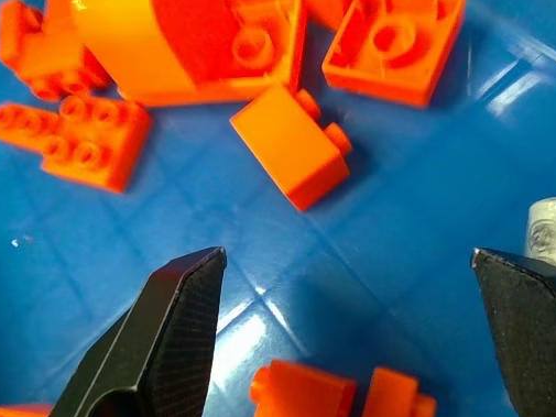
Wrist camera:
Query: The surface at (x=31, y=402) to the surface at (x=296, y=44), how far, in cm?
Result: 13.9 centimetres.
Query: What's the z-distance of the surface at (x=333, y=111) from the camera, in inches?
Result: 5.4 inches.
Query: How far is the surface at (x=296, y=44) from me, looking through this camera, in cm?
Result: 13.6 centimetres.
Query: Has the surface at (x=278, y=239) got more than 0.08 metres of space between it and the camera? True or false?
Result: True.
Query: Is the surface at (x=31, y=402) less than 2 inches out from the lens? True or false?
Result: False.
